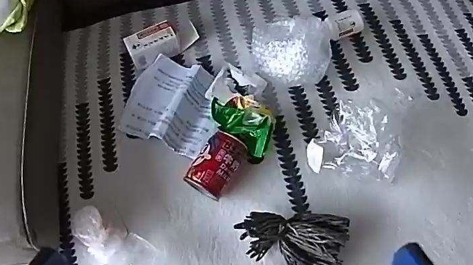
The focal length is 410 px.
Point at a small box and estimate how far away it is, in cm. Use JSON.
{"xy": [160, 37], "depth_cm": 72.2}
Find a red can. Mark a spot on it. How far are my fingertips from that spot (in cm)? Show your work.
Where the fingertips would meet: pixel (228, 245), depth ≈ 13.1 cm
Red can: pixel (217, 163), depth ≈ 59.6 cm
Ahead = object depth − fingertip depth = 59.6 − 13.1 = 46.5 cm
Right of the fingertips ≈ -1.7 cm
Down from the fingertips ≈ 0.1 cm
Total distance = √(ahead² + right² + down²) = √(46.5² + (-1.7)² + 0.1²) = 46.5 cm
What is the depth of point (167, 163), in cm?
66.9
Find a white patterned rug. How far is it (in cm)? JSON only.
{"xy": [461, 186], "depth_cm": 60.4}
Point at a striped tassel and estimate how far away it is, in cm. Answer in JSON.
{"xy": [304, 243], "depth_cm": 56.4}
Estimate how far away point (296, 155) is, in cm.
65.4
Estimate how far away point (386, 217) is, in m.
0.599
